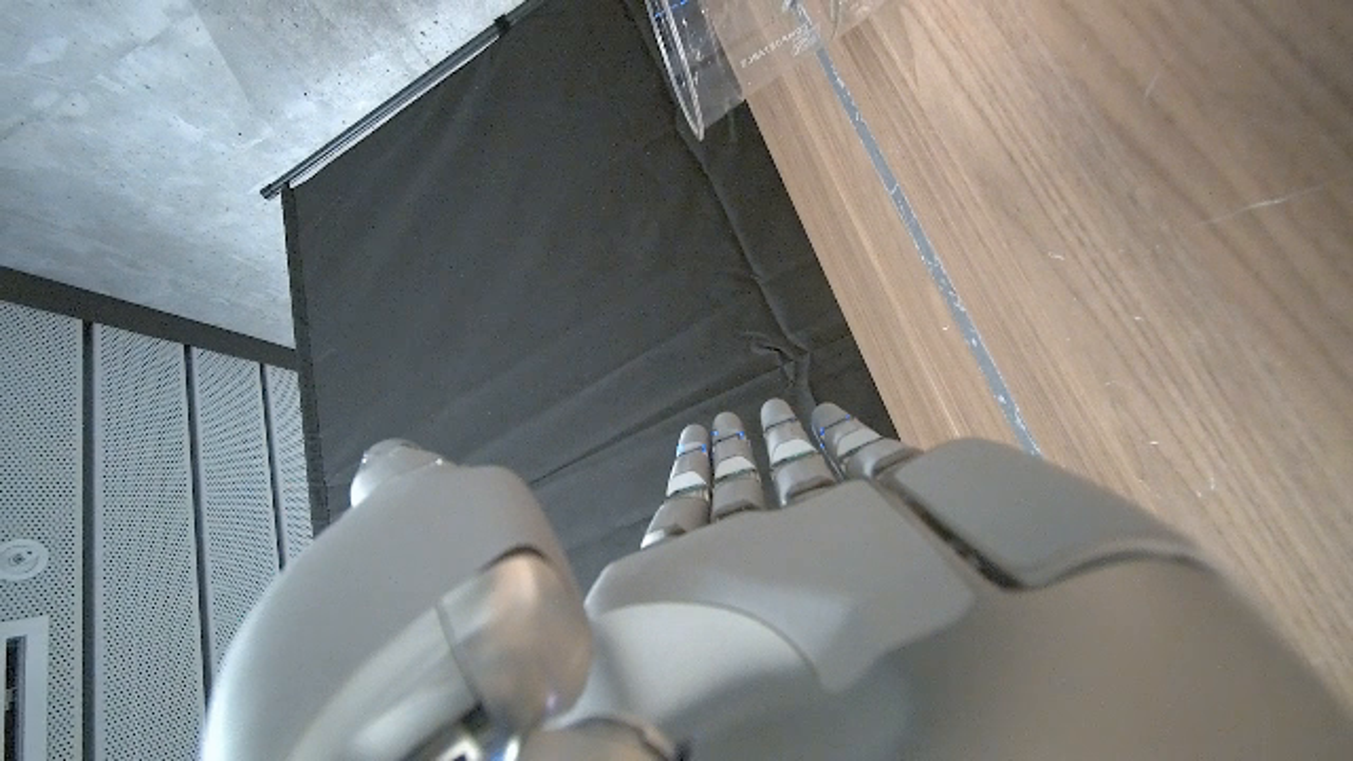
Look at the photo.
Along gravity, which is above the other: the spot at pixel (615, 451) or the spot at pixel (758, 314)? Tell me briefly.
The spot at pixel (615, 451) is higher.
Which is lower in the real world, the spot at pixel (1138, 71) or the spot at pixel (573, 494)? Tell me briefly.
The spot at pixel (1138, 71) is lower.
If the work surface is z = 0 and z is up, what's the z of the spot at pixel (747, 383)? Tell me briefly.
It's 14 cm up.
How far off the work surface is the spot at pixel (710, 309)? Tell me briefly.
It's 15 cm up.
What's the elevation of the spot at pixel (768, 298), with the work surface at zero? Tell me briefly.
It's 8 cm up.
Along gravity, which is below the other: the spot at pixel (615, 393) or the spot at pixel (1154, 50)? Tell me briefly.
It's the spot at pixel (1154, 50).
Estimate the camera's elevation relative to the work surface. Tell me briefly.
It's 15 cm up.
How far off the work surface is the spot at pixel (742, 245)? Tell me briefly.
Its height is 8 cm.
